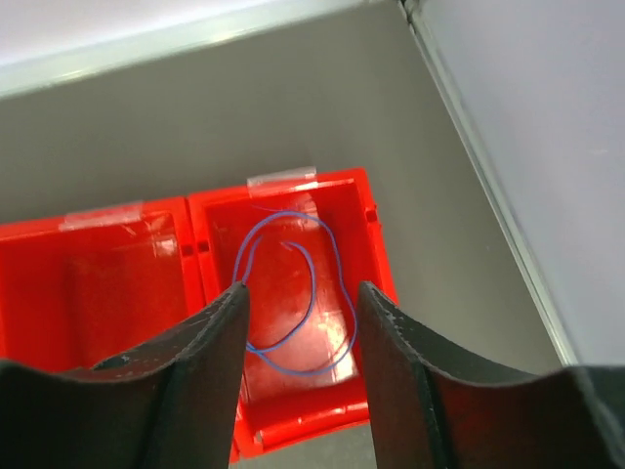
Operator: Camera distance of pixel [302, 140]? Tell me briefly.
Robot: The camera is separated from pixel [302, 140] by 0.345 m.
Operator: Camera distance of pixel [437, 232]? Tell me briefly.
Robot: The camera is separated from pixel [437, 232] by 0.350 m.
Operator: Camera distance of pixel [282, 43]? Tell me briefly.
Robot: The camera is separated from pixel [282, 43] by 0.361 m.
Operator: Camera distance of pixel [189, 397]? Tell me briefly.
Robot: The camera is separated from pixel [189, 397] by 0.072 m.
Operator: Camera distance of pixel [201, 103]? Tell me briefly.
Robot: The camera is separated from pixel [201, 103] by 0.338 m.
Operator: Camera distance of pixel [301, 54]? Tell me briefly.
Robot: The camera is separated from pixel [301, 54] by 0.361 m.
